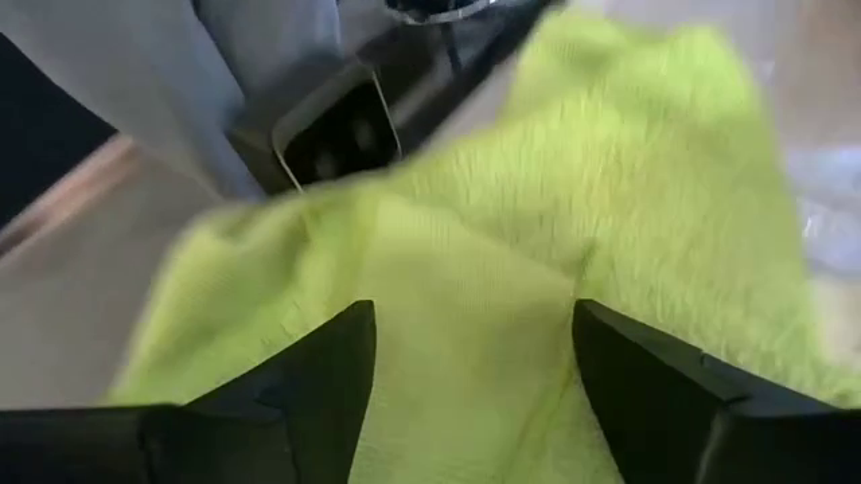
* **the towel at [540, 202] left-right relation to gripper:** right
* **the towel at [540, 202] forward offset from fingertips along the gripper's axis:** 0.034m
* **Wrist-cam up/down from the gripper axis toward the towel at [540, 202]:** up
